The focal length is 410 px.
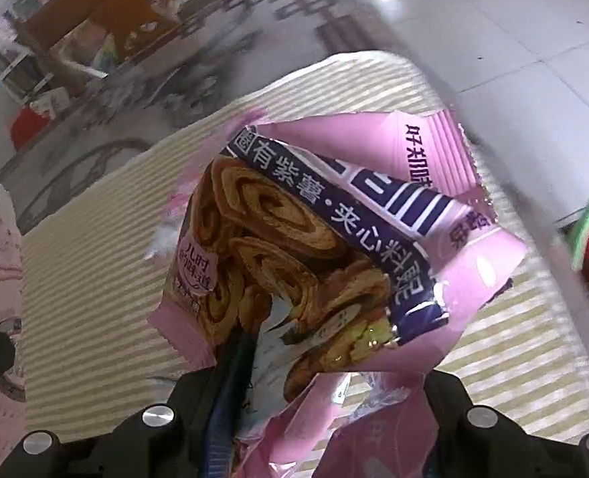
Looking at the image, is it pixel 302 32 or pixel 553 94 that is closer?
pixel 302 32

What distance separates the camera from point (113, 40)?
675 mm

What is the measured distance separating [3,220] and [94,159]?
0.360 metres

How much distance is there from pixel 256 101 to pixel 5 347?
12.45 inches

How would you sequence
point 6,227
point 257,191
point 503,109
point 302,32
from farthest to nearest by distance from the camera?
point 503,109 > point 302,32 > point 6,227 > point 257,191

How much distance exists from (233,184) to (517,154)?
1.193m

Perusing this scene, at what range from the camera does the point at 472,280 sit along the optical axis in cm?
7.8

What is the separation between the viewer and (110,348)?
1.012 ft

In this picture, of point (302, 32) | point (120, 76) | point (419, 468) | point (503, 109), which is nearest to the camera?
point (419, 468)

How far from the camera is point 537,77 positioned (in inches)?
45.69

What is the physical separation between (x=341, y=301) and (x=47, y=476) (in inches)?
2.71

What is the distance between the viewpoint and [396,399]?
3.36 inches

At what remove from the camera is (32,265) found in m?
0.442

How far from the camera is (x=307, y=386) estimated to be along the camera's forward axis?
8.7cm

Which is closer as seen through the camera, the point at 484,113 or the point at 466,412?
the point at 466,412

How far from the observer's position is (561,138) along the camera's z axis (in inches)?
40.09

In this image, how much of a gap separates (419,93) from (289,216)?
25.2 centimetres

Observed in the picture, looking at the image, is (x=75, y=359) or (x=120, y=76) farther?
(x=120, y=76)

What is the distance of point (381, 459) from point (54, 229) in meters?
0.497

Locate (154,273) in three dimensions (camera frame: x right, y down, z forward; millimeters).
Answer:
(-116, 28, 327)

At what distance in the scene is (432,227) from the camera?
7.9 centimetres

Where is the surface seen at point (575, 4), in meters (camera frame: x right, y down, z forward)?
(1.202, -1.026, 1.251)

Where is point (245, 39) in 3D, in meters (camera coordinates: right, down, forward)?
(-0.066, -0.257, 0.484)
